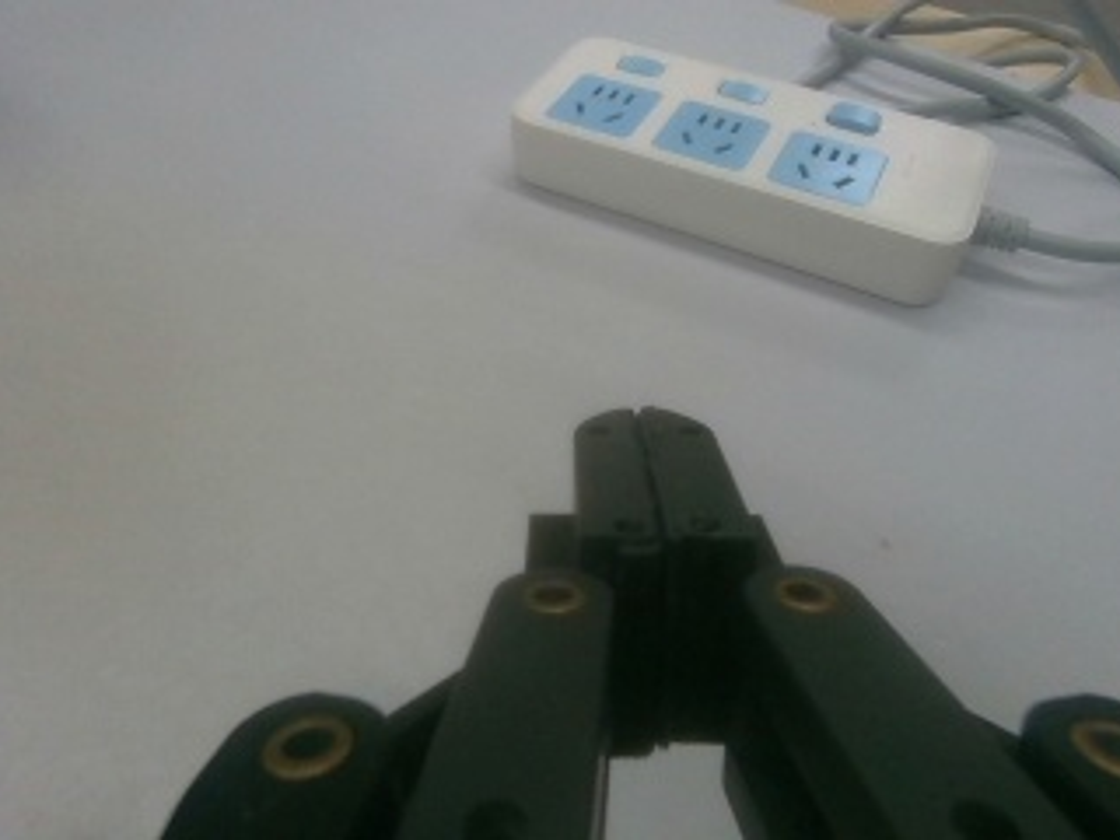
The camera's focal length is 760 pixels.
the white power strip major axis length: 16.0cm
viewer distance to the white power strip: 25.7cm
